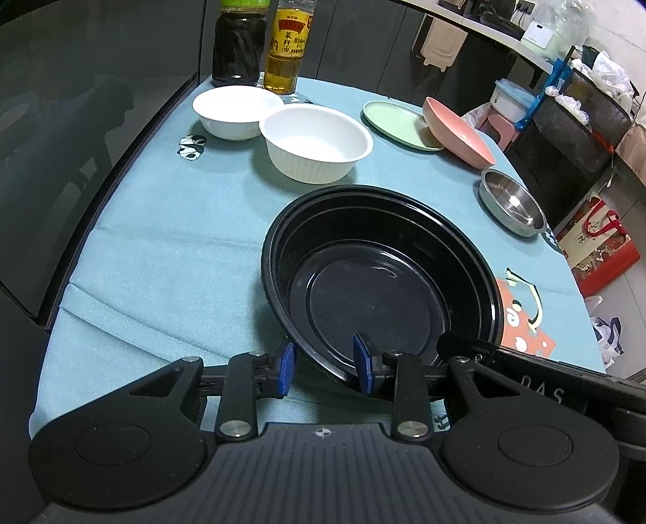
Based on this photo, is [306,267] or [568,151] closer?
[306,267]

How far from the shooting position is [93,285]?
0.175 m

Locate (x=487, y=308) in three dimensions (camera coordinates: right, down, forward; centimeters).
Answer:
(10.9, 2.5, 17.8)

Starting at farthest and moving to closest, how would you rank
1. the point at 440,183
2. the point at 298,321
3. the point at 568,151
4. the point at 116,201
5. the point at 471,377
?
1. the point at 568,151
2. the point at 440,183
3. the point at 116,201
4. the point at 298,321
5. the point at 471,377

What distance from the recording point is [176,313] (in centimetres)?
18.3

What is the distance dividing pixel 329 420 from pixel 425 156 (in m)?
0.357

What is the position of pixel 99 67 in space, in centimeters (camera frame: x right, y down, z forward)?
(-28.4, -25.8, 23.8)

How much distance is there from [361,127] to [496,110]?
110.1 centimetres

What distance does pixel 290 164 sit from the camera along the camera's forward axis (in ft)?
0.817

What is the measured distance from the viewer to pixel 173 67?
0.468 meters

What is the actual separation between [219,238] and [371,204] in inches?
4.66

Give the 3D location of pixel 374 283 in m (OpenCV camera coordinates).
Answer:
(0.037, 0.010, 0.213)

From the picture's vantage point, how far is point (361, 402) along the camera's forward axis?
0.176 m

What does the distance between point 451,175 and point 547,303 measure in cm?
20.8

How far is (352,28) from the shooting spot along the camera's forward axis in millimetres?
1098

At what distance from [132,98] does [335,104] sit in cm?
33.0

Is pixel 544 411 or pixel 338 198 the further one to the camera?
pixel 338 198

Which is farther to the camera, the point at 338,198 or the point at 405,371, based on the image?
the point at 338,198

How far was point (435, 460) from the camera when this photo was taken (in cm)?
4.9

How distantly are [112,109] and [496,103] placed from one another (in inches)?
50.98

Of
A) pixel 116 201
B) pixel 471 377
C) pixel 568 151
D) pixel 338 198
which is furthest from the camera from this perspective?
pixel 568 151

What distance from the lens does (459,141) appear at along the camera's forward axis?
35.5 cm

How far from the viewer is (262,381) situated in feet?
0.316
